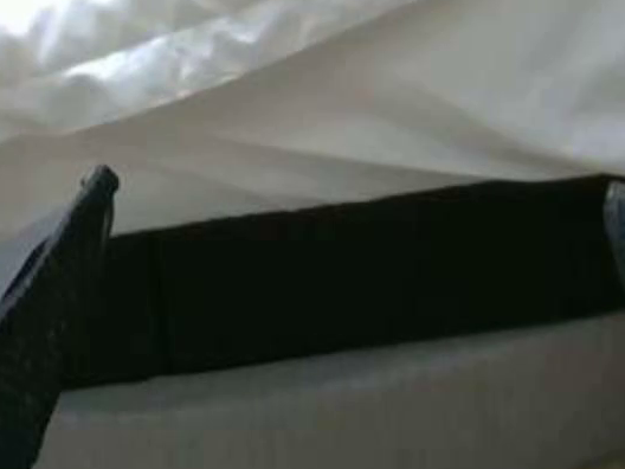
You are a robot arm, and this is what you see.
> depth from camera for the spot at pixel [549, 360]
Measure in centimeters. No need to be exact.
59 cm
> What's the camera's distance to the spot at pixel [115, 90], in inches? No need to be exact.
17 in
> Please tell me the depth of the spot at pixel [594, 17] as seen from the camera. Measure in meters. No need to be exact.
0.48 m
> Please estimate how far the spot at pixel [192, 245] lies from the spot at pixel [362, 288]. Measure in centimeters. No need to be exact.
17 cm
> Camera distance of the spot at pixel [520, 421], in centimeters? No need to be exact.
61 cm
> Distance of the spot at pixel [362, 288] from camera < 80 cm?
Yes
